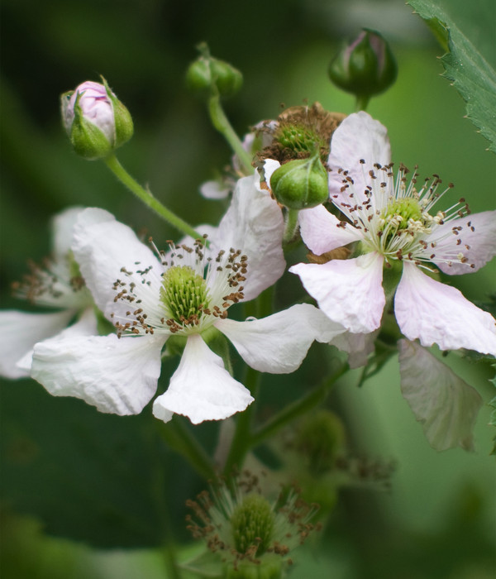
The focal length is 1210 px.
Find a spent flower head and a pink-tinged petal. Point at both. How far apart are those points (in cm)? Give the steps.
Spent flower head: at (251, 526), depth ~ 13.4 cm
Pink-tinged petal: at (101, 370), depth ~ 12.4 cm
Gap across the image ~ 2.4 cm
Depth gap = 13.4 - 12.4 = 1.0 cm
Distance = sqrt(gap across the image**2 + depth gap**2) = sqrt(2.4**2 + 1.0**2) = 2.6 cm
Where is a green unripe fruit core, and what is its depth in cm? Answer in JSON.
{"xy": [252, 524], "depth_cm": 13.4}
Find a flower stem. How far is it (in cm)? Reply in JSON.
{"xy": [150, 198], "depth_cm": 13.4}
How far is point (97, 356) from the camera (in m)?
0.12
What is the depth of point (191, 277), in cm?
13.3
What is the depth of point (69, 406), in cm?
17.8
